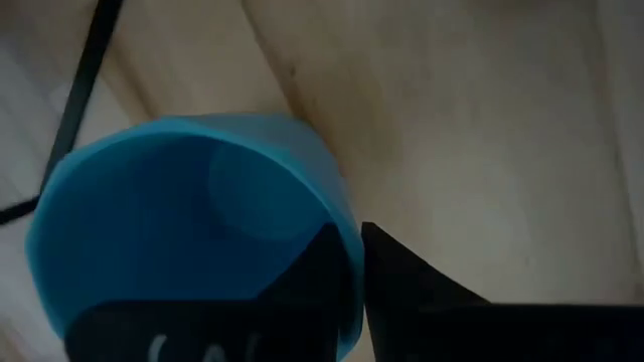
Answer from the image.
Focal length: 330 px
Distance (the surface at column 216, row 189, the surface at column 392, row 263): 11 centimeters
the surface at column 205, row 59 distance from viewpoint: 16 centimeters
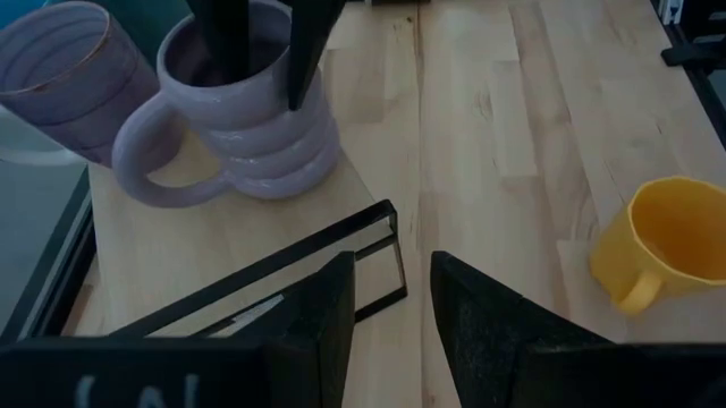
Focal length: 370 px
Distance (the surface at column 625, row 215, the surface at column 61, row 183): 200 centimeters
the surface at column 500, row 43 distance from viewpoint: 52 centimeters
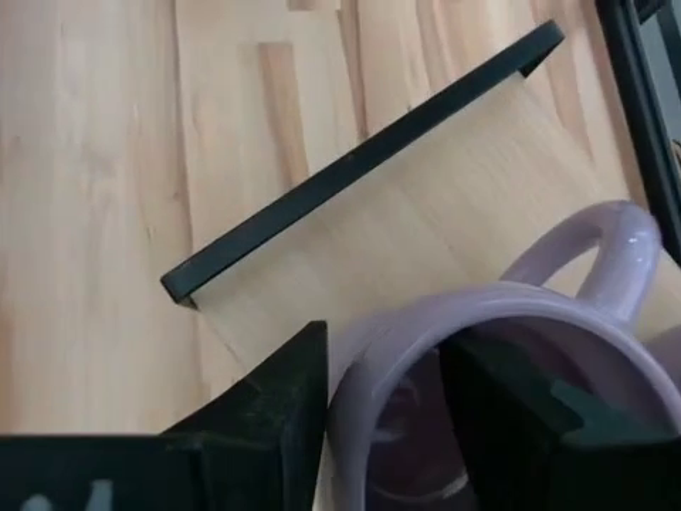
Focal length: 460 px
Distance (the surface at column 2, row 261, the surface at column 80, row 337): 8 centimeters
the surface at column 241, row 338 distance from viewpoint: 20 centimeters
